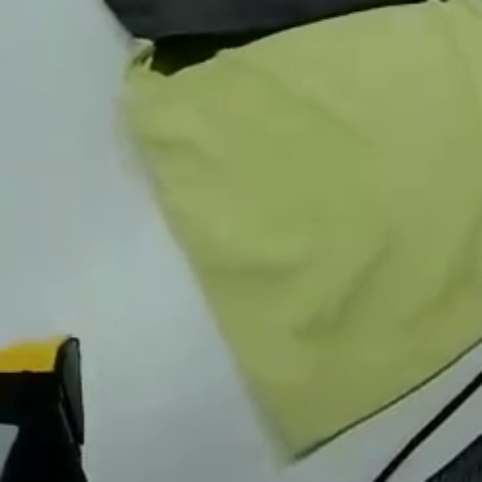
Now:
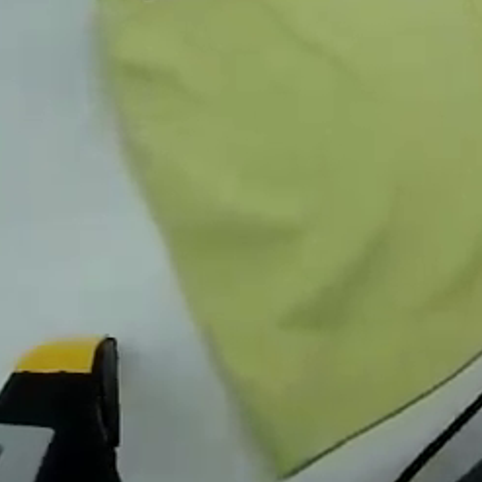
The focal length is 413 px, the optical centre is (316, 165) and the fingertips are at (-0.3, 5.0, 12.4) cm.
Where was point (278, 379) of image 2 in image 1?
[287, 379]
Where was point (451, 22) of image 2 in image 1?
[434, 69]
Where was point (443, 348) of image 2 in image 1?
[429, 351]
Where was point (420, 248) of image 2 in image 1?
[406, 272]
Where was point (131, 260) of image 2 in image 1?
[167, 293]
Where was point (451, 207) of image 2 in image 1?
[433, 236]
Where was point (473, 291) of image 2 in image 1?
[453, 304]
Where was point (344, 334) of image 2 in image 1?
[341, 342]
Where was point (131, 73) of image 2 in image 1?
[155, 145]
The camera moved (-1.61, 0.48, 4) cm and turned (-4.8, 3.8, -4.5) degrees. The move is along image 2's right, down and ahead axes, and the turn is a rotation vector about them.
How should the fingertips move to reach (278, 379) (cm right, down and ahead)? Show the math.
Same point in image 1: (287, 379)
Lens distortion: too large to triangulate
Depth ≈ 12.5 cm
Right of the camera ≈ -1.3 cm
Down from the camera ≈ 7.2 cm
Offset = (right, down, depth) - fingertips = (-1.3, 7.2, 12.5) - (-0.3, 5.0, 12.4) = (-1.0, 2.2, 0.1) cm
Would the fingertips close on that exact spot? no
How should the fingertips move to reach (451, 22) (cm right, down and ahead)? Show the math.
Same point in image 1: (434, 69)
Lens distortion: too large to triangulate
Depth ≈ 25.7 cm
Right of the camera ≈ 9.2 cm
Down from the camera ≈ -9.7 cm
Offset = (right, down, depth) - fingertips = (9.2, -9.7, 25.7) - (-0.3, 5.0, 12.4) = (9.5, -14.7, 13.3) cm
Would the fingertips close on that exact spot? no
